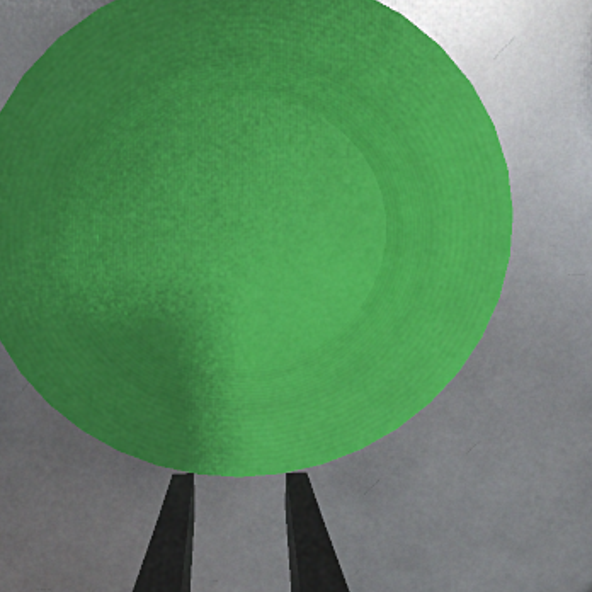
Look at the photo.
is the point at (346, 422) closer than 10cm to the camera
no
Is the gap between the camera and the plate at pixel (242, 222) smaller than 50cm?
yes
The point at (142, 398) — depth? Tell me briefly.
Relative to the camera, the point at (142, 398) sits at a depth of 24.2cm.
Can you measure the point at (591, 305) to the point at (220, 99)? Tell me briefly.
Measured in 3D, the distance from the point at (591, 305) to the point at (220, 99) is 13.9cm.
Give me the direct distance from the point at (142, 223) to the plate at pixel (242, 222). Tell me briefly.
The distance of the point at (142, 223) from the plate at pixel (242, 222) is about 3.0cm.
please estimate depth for the point at (358, 313)
Tell me briefly.
The point at (358, 313) is at a depth of 24.6cm.
